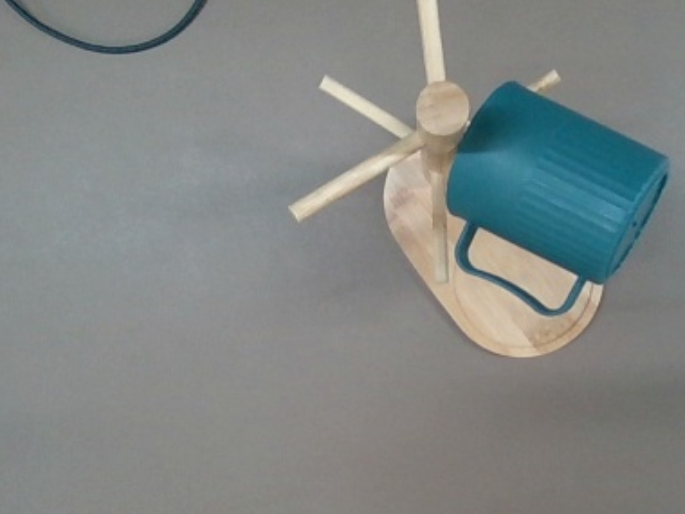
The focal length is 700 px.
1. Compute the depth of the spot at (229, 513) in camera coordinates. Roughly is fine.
Approx. 0.63 m
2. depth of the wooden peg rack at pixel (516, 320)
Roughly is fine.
Approx. 0.59 m
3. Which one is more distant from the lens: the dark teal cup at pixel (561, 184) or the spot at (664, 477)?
The spot at (664, 477)
